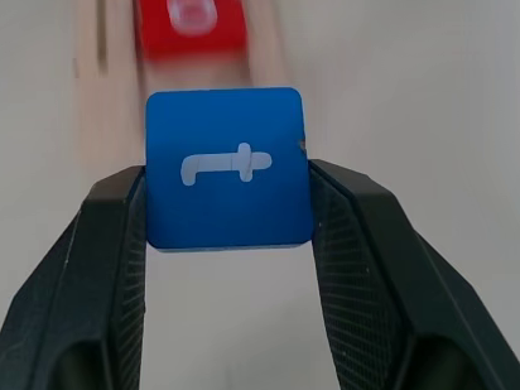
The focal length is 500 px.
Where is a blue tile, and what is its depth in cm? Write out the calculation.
Position in the image: (227, 186)
Edges: (146, 172), (307, 165)
Apparent size = √((307 − 146)² + (172 − 165)²) = 161 px
Physical size ≈ 3.1 cm
Distance from the camera = focal length × physical size ÷ apparent size = 500 × 3.1 ÷ 161 = 9.6 cm
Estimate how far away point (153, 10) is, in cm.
15.7
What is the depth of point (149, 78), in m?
0.159
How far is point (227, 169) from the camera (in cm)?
9.5
